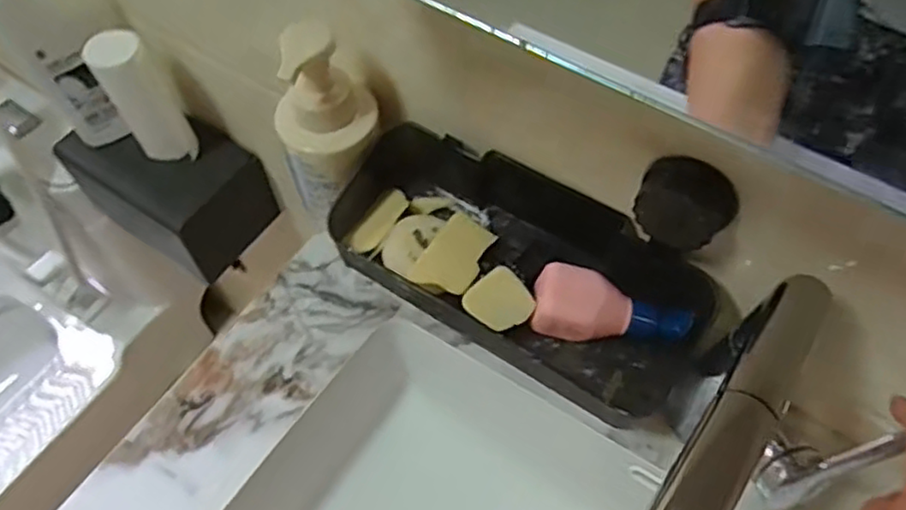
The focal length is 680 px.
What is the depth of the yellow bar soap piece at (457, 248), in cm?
48.8
